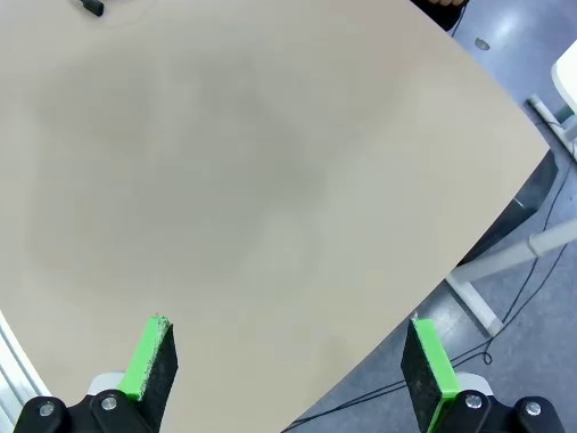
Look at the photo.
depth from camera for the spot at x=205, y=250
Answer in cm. The depth is 35.1cm.
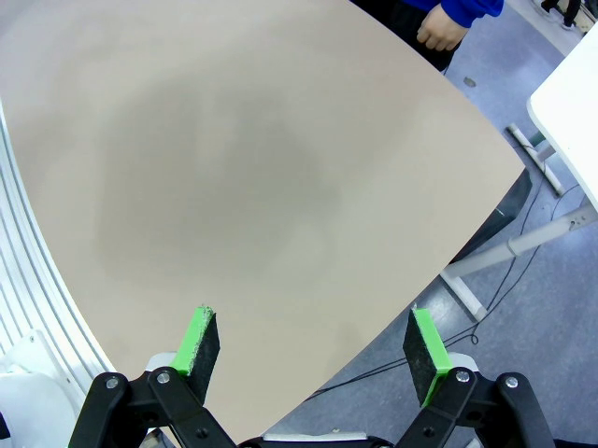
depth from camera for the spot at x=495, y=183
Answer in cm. The depth is 41.8cm.
